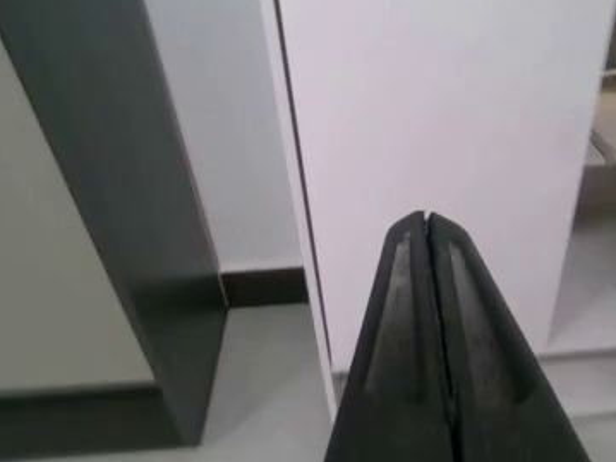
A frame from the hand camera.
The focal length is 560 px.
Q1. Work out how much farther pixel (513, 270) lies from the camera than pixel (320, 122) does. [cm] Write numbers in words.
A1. nine centimetres

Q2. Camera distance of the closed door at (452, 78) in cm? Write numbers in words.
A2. forty-eight centimetres

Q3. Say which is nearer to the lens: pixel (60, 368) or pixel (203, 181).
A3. pixel (60, 368)

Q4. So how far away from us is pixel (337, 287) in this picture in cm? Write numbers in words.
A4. sixty-three centimetres

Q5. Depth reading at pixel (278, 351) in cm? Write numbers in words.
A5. ninety-seven centimetres

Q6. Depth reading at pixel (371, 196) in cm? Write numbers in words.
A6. fifty-six centimetres

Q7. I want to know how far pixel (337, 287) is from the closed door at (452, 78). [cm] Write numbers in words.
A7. twenty-six centimetres

